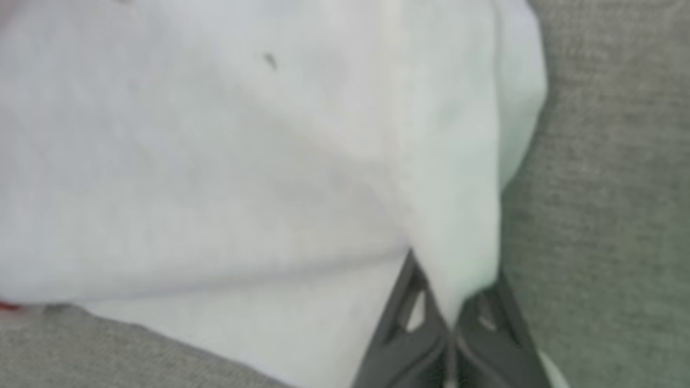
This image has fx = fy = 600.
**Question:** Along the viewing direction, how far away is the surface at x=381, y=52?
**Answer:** That's 8.8 cm.

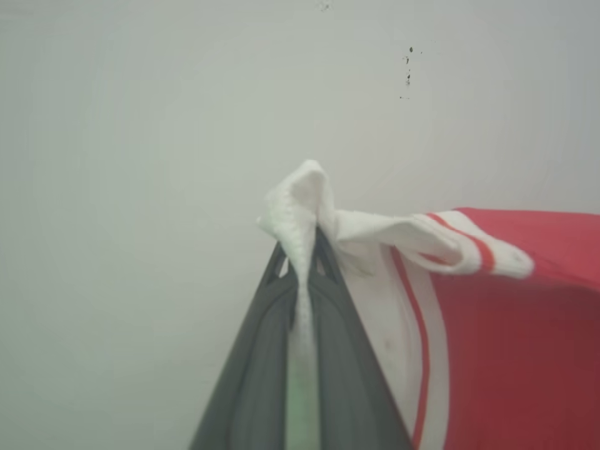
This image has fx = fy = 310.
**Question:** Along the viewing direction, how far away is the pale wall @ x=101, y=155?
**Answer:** That's 34.2 cm.

